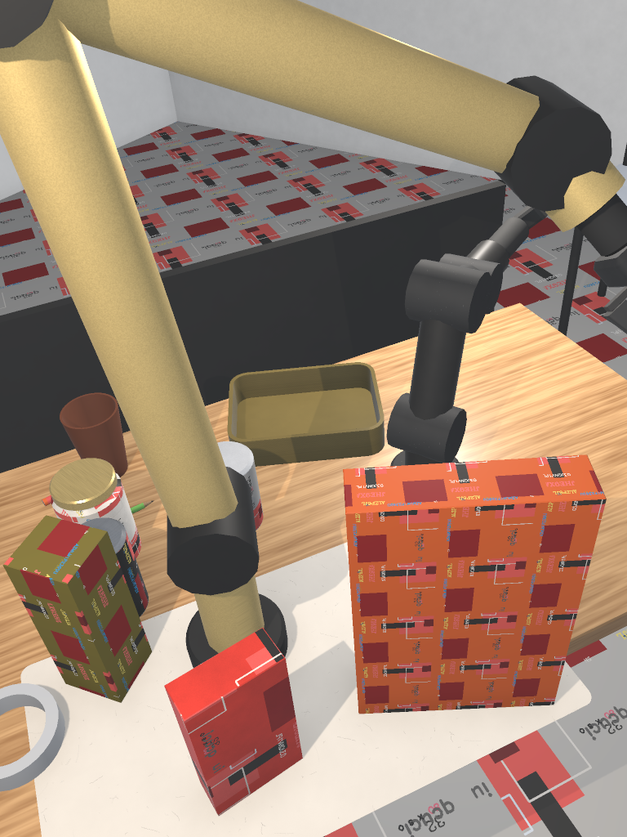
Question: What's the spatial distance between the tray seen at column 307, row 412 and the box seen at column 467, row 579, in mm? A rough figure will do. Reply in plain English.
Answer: Close to 551 mm.

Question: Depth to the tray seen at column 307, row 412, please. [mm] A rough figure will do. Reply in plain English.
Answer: 1128 mm, roughly.

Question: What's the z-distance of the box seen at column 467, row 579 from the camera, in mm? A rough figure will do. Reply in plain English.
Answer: 614 mm, roughly.

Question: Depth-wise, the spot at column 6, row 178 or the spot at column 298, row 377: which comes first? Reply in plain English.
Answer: The spot at column 298, row 377 is nearer.

